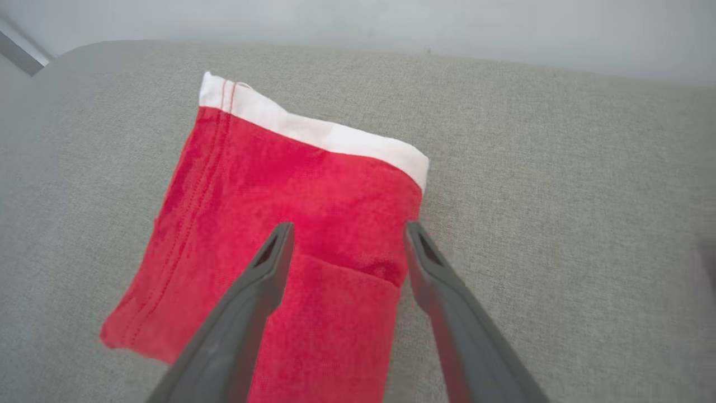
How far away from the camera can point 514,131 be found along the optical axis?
209mm

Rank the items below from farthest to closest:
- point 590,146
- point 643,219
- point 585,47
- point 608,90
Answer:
point 585,47 > point 608,90 > point 590,146 > point 643,219

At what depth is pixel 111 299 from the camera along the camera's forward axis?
0.19m

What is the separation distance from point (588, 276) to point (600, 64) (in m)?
0.34

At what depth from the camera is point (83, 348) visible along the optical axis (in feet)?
0.58

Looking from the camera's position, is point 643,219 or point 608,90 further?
point 608,90

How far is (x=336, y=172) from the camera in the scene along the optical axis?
0.518 feet

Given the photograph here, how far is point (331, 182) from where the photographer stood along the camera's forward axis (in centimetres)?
15.7

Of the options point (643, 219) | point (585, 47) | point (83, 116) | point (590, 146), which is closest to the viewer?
point (643, 219)

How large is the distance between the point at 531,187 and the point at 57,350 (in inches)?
13.63

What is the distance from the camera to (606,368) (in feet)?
0.45

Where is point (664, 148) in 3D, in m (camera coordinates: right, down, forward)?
(0.226, -0.039, 0.191)

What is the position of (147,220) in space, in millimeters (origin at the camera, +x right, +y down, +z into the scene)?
(-160, 15, 208)

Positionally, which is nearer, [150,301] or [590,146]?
[150,301]

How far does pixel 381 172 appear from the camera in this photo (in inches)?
6.08

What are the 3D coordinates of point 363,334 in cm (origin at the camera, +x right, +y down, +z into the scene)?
(0.3, 6.3, 13.0)

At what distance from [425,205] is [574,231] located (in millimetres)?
92

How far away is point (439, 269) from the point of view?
0.08 metres

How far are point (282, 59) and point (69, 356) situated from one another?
306 millimetres

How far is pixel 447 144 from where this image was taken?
8.17 inches

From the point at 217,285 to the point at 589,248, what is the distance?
215 mm

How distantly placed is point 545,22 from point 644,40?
0.380 ft
